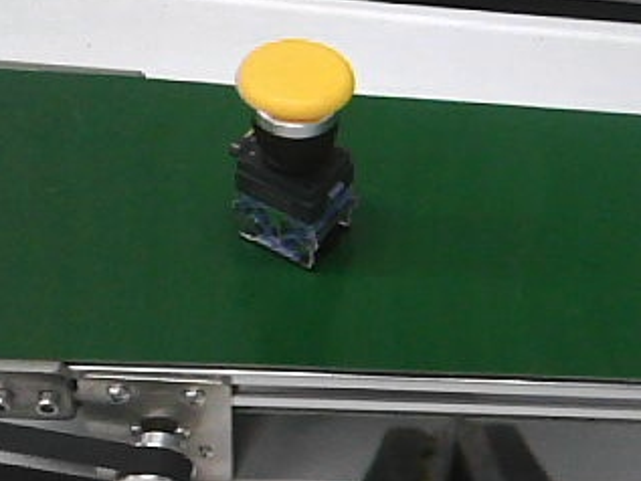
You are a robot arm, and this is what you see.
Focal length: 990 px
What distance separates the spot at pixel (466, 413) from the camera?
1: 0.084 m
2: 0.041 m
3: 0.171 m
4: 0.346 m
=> 4: 0.346 m
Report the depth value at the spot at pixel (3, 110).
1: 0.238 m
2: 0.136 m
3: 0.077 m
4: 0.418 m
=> 4: 0.418 m
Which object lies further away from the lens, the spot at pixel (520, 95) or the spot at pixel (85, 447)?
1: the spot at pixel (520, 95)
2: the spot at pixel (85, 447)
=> 1: the spot at pixel (520, 95)
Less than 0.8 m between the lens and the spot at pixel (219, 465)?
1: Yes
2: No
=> 1: Yes
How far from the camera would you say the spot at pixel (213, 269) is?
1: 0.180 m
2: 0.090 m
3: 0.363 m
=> 3: 0.363 m
